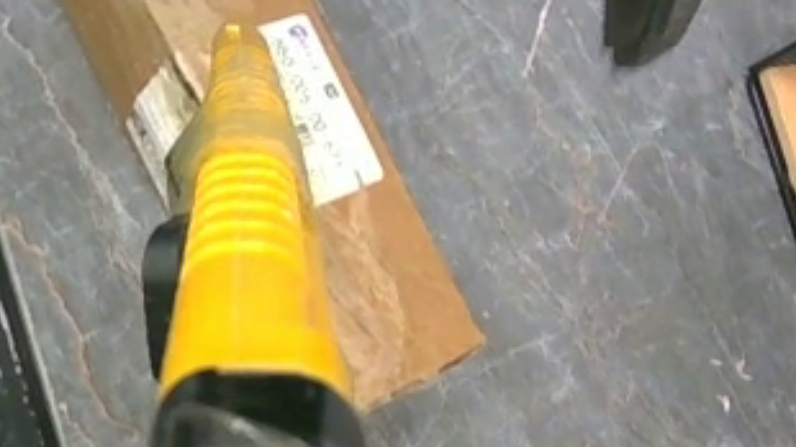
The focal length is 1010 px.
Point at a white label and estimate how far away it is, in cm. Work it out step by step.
Location: (340, 157)
Edge pixels: (296, 16), (350, 193)
Size in the image = sqrt((350 - 296)**2 + (193 - 16)**2) = 185 px
True size ~ 7.6 cm
Distance from the camera = focal length * true size / size in the image = 1010 * 7.6 / 185 = 41.5 cm
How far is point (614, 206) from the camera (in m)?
0.548
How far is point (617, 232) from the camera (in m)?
0.544
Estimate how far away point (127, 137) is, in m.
0.450
